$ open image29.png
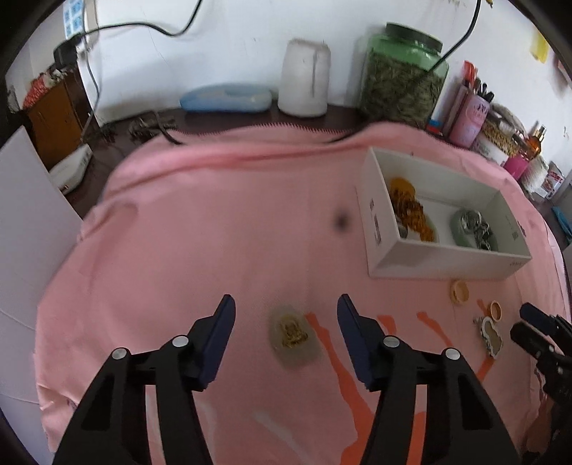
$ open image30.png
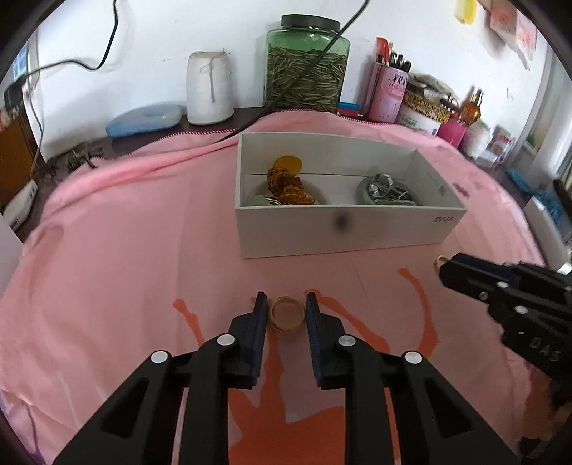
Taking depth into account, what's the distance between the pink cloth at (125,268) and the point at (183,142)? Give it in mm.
152
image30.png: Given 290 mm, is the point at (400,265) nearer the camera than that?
yes
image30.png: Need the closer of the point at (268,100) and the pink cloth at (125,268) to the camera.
pink cloth at (125,268)
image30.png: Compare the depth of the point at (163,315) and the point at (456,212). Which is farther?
point at (456,212)
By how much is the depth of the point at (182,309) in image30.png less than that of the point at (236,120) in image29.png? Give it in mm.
151
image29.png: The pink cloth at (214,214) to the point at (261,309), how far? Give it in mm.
86
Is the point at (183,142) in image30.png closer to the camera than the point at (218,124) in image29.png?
yes
